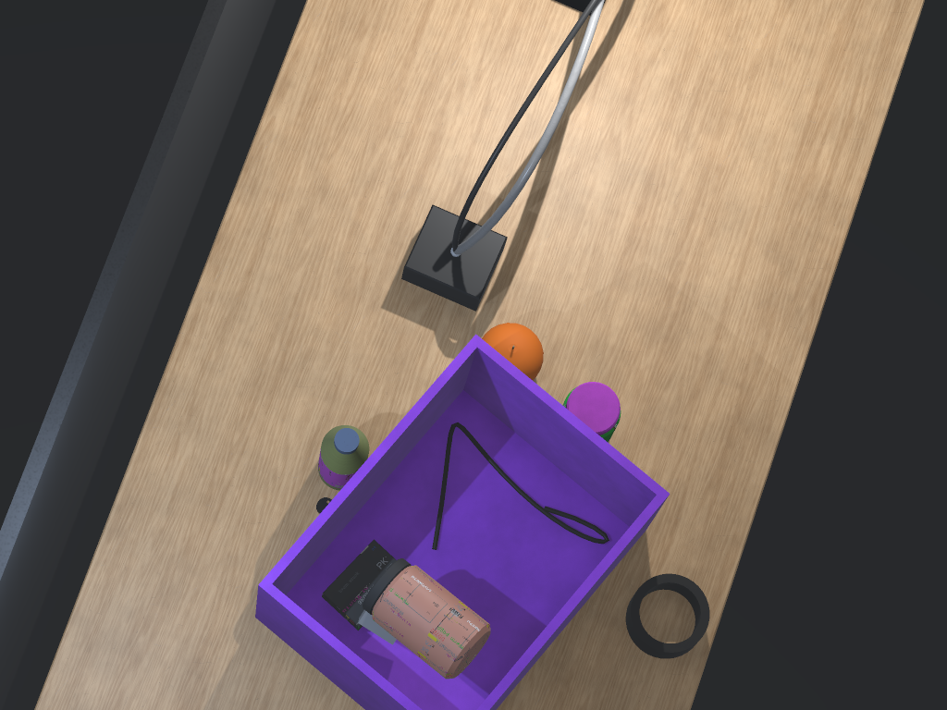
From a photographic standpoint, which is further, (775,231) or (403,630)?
(775,231)

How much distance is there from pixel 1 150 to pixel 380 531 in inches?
48.03

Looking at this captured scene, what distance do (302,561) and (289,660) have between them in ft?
0.511

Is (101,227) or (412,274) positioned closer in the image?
(412,274)

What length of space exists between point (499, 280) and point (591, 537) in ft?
1.151

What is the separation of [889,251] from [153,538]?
59.03 inches

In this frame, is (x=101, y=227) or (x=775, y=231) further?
(x=101, y=227)

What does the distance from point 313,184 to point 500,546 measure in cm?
52.3

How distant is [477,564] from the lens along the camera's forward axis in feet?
13.781

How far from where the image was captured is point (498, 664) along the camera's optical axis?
4172 mm

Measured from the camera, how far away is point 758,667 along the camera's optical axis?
5.019m

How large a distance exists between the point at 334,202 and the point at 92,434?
44.8 centimetres

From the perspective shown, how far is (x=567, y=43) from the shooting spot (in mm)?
4086

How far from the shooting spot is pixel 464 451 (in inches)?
166.71

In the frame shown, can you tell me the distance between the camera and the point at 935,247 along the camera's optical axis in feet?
17.069

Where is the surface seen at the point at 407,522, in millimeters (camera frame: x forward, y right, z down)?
(4206, -82, 209)

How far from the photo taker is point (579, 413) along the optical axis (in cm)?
411.3

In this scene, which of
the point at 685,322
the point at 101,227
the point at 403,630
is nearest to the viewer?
the point at 403,630

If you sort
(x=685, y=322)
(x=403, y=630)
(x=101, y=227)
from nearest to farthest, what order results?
(x=403, y=630) < (x=685, y=322) < (x=101, y=227)

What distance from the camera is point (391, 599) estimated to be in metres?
4.030

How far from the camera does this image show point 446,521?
165.77 inches

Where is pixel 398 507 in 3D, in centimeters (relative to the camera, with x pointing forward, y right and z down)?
(421.0, -9.4, 18.9)

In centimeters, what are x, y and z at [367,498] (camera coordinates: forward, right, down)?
(419.2, -13.1, 17.8)
